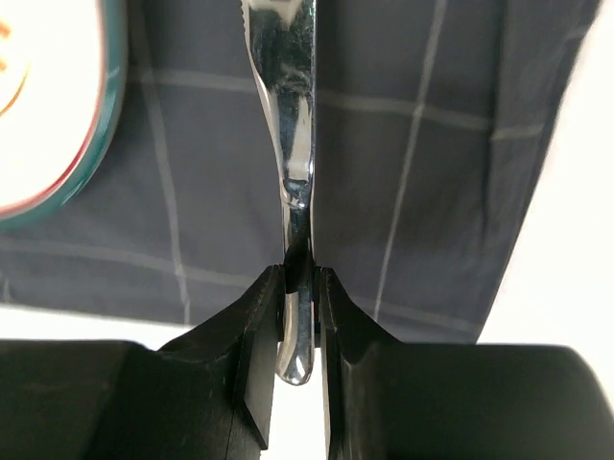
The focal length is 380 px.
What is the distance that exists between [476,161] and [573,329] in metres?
0.11

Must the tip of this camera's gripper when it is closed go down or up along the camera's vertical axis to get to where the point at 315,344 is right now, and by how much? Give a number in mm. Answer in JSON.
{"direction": "down", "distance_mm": 35}

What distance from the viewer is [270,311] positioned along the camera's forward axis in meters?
0.10

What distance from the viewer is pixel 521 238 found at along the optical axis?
15.3cm

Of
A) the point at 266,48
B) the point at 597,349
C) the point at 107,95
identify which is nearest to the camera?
the point at 266,48

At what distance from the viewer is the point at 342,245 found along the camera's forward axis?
16.3 centimetres

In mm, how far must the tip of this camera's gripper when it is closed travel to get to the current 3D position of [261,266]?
35

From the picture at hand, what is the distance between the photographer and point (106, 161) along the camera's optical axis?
155mm

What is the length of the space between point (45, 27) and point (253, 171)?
0.264 ft

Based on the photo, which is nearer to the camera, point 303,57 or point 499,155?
point 303,57

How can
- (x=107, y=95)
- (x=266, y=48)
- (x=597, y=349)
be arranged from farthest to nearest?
(x=597, y=349)
(x=107, y=95)
(x=266, y=48)

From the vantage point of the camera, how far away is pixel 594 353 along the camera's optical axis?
7.50 inches

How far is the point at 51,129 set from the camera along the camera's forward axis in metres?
0.14

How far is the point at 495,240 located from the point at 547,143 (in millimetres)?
40

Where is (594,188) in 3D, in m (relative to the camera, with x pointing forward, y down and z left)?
(0.138, -0.014, -0.103)

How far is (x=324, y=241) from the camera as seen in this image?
163mm

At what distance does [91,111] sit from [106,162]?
0.03 meters

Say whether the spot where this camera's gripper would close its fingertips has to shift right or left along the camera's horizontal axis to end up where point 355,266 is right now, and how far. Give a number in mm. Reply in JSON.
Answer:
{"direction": "right", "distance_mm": 24}

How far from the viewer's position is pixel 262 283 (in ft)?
0.40

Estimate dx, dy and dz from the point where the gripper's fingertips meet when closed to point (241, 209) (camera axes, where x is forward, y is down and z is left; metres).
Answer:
(0.012, -0.027, 0.026)

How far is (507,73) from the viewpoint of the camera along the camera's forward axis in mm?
121

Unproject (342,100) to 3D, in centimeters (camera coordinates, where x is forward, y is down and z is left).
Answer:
(12.8, -4.3, -0.9)

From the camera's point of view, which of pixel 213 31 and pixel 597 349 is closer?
pixel 213 31

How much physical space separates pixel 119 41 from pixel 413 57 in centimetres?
9.3

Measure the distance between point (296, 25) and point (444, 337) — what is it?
0.15 m

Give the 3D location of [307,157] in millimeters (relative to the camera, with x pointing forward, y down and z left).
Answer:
(118, -22, 3)

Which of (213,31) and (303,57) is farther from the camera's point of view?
(213,31)
